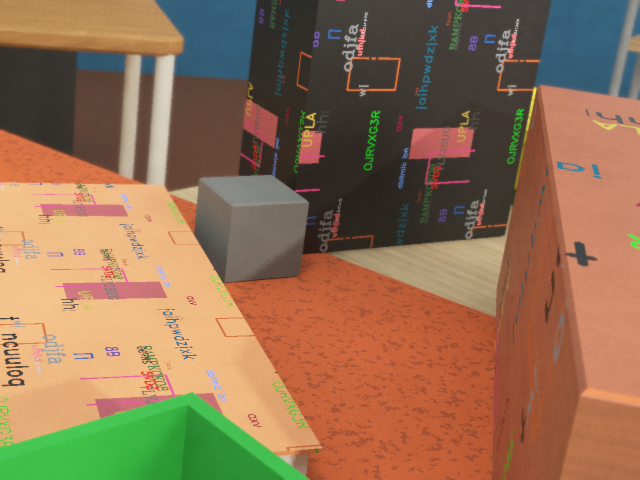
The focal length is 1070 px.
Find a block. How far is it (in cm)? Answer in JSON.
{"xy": [250, 227], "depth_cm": 30.5}
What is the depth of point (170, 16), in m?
3.419
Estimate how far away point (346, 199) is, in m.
0.338
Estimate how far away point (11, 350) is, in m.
0.228
